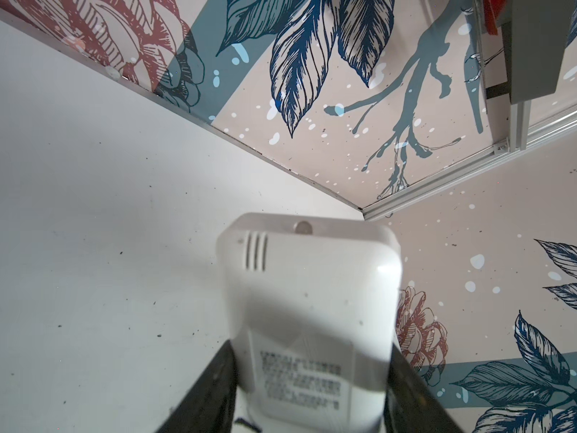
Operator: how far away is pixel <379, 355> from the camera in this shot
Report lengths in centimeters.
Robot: 6.8 centimeters
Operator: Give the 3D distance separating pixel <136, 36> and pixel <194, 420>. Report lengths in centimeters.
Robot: 37.6 centimeters
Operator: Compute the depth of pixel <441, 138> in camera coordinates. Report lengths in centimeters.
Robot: 54.5 centimeters
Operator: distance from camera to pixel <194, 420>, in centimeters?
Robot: 6.4 centimeters
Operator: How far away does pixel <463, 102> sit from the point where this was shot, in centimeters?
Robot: 45.9 centimeters
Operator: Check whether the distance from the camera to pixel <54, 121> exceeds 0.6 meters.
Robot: No
